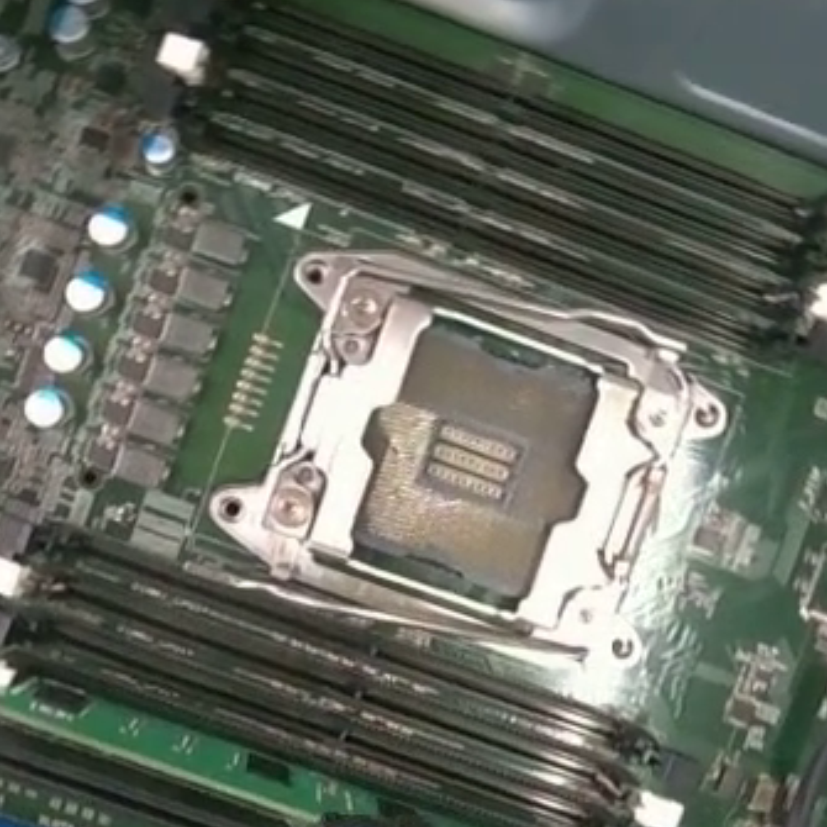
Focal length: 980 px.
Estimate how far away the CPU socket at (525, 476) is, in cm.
22.2
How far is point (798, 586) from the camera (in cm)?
22.6
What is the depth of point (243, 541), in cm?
22.0
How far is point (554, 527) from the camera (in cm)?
22.1
